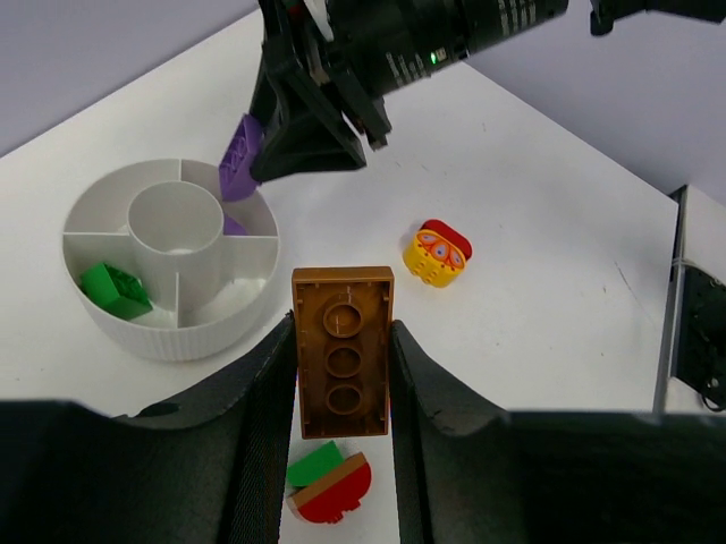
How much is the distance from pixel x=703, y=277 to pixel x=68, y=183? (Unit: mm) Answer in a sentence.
The real-world distance between pixel x=703, y=277 and pixel x=68, y=183 is approximately 797 millimetres.
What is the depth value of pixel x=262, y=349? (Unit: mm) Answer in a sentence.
The distance between the lens and pixel x=262, y=349 is 115 millimetres.
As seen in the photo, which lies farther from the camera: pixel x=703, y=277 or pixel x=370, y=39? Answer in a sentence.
Measured from the camera, the farther of pixel x=703, y=277 and pixel x=370, y=39 is pixel x=703, y=277.
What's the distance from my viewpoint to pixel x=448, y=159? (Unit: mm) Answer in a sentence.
Pixel x=448, y=159 appears at a camera distance of 599 millimetres.
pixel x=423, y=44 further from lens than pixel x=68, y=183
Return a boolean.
false
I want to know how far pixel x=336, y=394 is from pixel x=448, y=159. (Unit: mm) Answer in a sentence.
The estimated distance from pixel x=448, y=159 to pixel x=336, y=394 is 501 millimetres.
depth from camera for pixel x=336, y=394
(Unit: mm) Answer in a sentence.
The z-distance from the camera to pixel x=336, y=394 is 157 millimetres.
